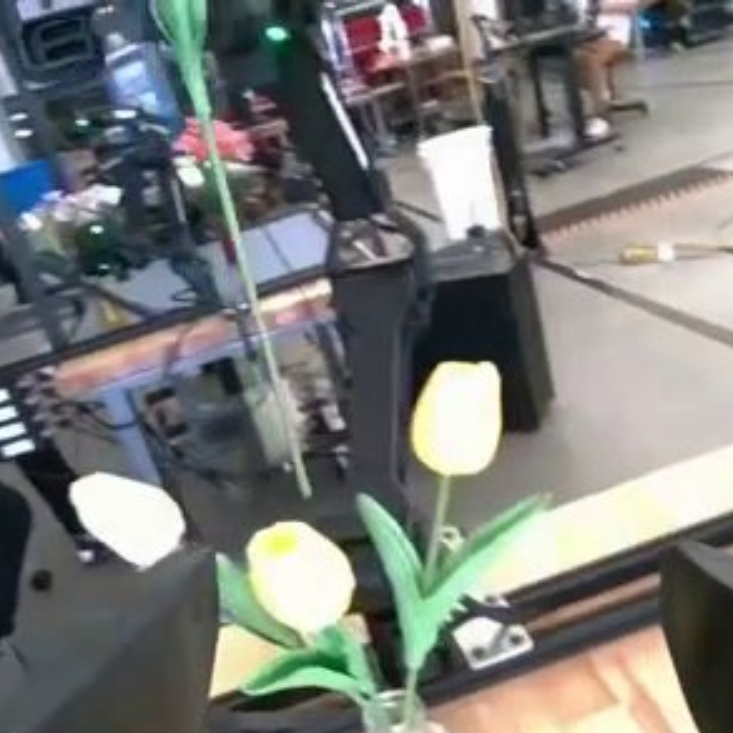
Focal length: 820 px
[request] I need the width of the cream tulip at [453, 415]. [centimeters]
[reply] 3.6 centimetres
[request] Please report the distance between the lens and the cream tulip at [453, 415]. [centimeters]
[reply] 33.5 centimetres
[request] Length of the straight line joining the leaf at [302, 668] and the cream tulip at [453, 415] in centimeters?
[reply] 12.3 centimetres
